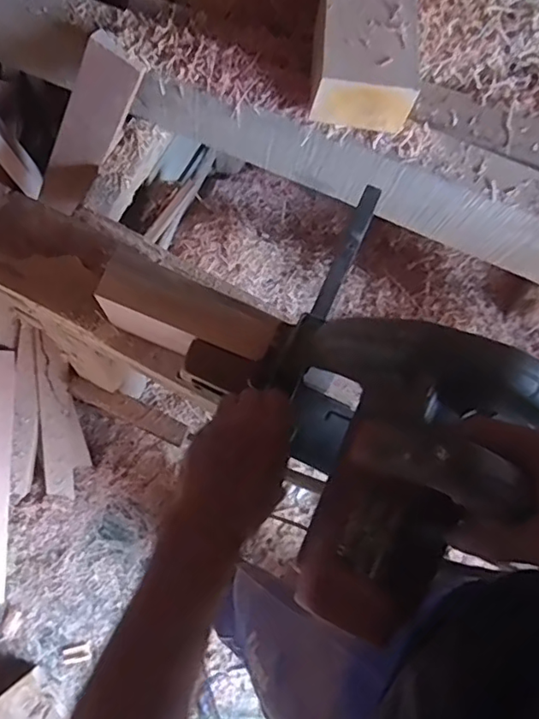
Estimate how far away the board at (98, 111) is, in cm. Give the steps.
Endpoints: (119, 45), (59, 211)
Real size ≈ 25.1 cm
Size in the image = √((119 − 59)² + (211 − 45)²) = 177 px
Focal length ≈ 560 px
Distance from the camera = focal length × real size / size in the image = 560 × 25.1 / 177 = 79.4 cm
